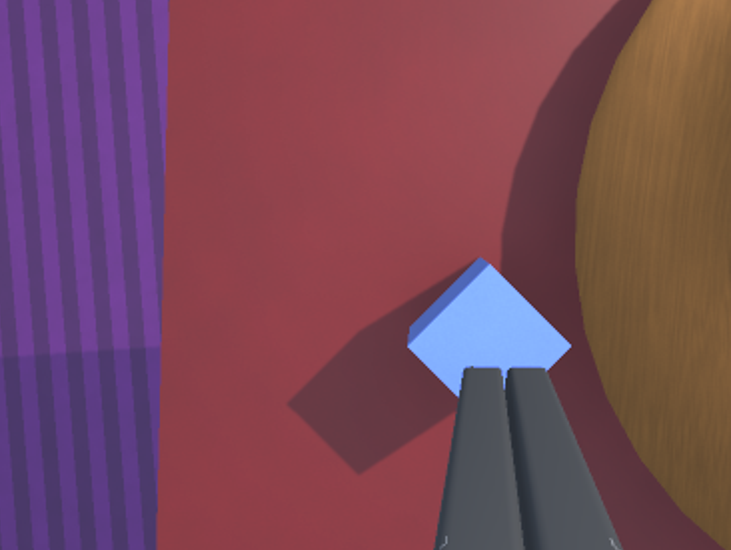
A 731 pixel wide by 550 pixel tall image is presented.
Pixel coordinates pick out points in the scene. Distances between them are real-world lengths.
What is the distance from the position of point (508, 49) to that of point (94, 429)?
1.146 meters

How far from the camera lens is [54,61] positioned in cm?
111.6

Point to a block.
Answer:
[482,329]

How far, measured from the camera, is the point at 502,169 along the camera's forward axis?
7.25 inches

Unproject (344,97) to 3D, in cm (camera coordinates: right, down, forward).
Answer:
(-0.6, -5.2, 18.6)

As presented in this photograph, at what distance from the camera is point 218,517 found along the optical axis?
20.1 centimetres

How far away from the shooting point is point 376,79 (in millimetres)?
185

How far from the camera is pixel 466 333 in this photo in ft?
0.527

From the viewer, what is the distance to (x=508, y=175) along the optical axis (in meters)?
0.184

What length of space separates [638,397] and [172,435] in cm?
13.2

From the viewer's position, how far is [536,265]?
18.6 cm

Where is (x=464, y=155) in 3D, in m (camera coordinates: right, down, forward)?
(0.029, -0.035, 0.185)

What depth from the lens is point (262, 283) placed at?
0.635 ft
